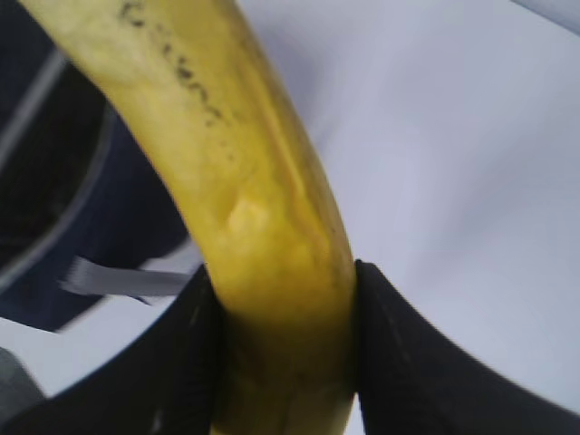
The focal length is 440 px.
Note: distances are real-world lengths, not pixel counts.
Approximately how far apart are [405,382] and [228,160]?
0.166ft

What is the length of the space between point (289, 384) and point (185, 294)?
0.031 meters

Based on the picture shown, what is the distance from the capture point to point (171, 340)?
0.266ft

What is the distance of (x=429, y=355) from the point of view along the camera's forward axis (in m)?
0.076

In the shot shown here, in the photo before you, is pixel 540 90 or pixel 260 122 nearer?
pixel 260 122

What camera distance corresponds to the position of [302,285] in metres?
0.093

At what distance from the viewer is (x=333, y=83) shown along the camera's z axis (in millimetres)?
449

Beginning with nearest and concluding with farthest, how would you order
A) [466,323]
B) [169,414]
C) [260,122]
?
[169,414] → [260,122] → [466,323]

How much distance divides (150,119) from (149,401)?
0.166 ft

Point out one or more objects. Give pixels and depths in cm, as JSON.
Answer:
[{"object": "banana", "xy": [245, 207], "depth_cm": 9.0}]

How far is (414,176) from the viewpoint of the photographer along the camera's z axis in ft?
1.314

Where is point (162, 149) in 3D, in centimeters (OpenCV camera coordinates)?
(-2.6, -1.0, 8.8)

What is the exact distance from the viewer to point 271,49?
482 millimetres

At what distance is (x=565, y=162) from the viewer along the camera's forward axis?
1.189 ft

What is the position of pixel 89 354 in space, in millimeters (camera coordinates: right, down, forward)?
(-215, 163, 476)

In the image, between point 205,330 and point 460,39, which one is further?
point 460,39

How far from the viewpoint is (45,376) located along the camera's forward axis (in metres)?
0.487

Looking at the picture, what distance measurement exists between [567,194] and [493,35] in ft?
0.523
